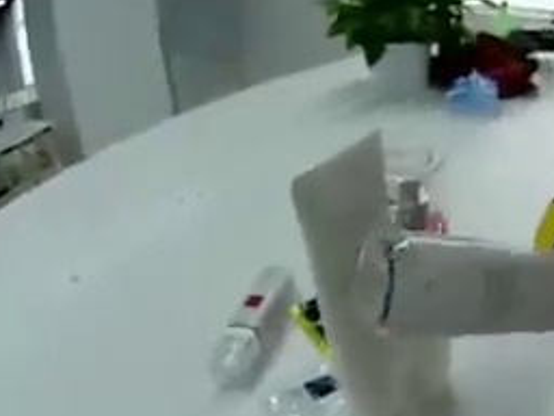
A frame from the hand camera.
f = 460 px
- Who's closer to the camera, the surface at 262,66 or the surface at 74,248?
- It looks like the surface at 74,248 is nearer.
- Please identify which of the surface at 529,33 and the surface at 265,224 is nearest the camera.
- The surface at 265,224, I think.
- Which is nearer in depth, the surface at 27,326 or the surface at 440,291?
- The surface at 440,291 is in front.
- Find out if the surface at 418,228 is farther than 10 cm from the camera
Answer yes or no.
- yes
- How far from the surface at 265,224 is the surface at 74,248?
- I'd say 30.0 cm.
